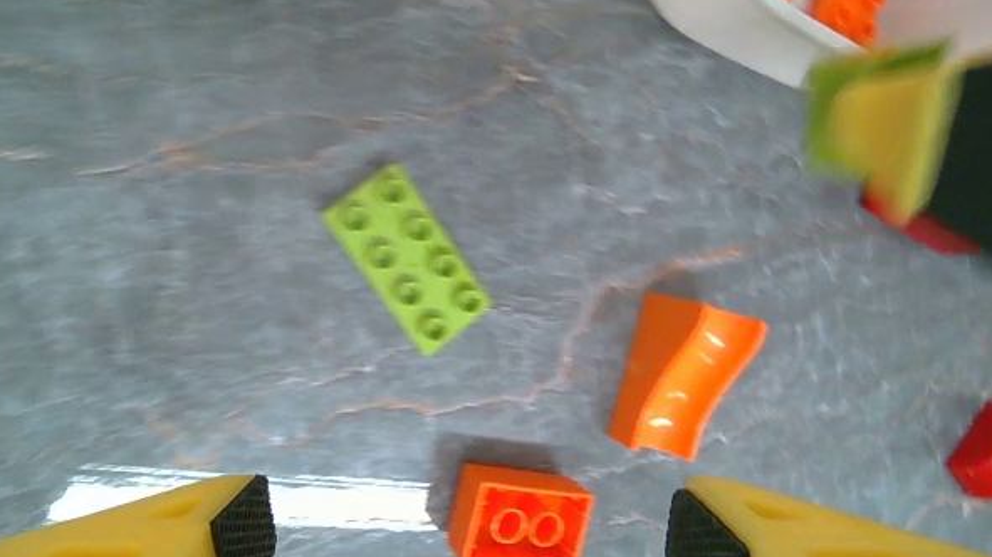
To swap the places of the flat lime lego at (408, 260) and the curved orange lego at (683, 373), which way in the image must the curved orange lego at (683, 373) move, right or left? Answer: left
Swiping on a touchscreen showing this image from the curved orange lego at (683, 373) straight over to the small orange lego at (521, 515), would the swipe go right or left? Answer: left
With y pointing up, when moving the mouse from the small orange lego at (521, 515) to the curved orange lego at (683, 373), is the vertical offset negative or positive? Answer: positive
